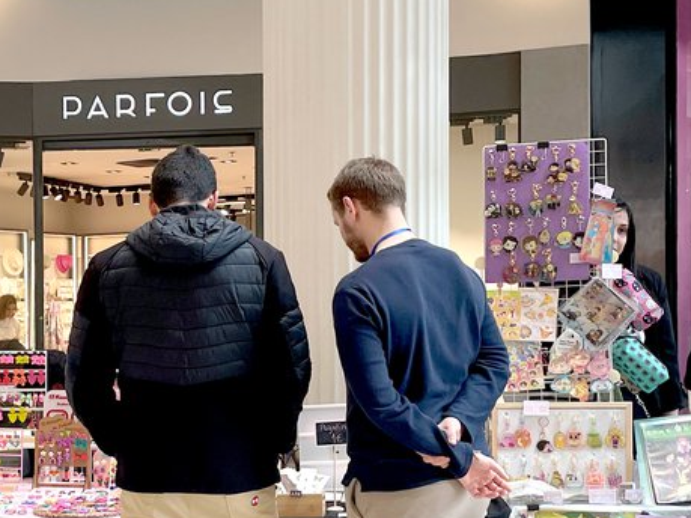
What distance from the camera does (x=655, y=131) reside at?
880cm

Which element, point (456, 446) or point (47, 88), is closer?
point (456, 446)

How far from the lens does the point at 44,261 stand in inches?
363

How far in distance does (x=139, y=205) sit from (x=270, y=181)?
190 inches

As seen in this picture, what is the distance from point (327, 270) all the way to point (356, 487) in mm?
1432

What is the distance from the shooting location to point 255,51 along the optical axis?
29.9 ft

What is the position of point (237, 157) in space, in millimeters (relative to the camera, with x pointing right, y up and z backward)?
(-768, 710, -9316)

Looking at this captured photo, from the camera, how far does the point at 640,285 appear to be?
4.60 meters

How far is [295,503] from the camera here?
394 centimetres

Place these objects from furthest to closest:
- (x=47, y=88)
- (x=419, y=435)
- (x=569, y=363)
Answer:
(x=47, y=88) > (x=569, y=363) > (x=419, y=435)

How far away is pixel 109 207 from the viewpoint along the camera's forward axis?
946 cm

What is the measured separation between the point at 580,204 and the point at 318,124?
107 cm

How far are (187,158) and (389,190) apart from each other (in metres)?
0.53

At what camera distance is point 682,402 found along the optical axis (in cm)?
573

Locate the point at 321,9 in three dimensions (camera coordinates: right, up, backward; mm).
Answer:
(-92, 886, -4818)

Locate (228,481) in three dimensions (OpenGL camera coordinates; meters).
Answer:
(-0.30, -0.56, -3.26)

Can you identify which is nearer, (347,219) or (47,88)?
(347,219)

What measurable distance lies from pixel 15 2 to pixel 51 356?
14.9 feet

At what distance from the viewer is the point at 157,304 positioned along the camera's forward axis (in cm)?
328

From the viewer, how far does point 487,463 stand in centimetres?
325

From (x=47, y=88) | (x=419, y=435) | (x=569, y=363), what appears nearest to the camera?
(x=419, y=435)

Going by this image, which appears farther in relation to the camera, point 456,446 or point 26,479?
point 26,479

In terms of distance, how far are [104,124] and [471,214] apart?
261cm
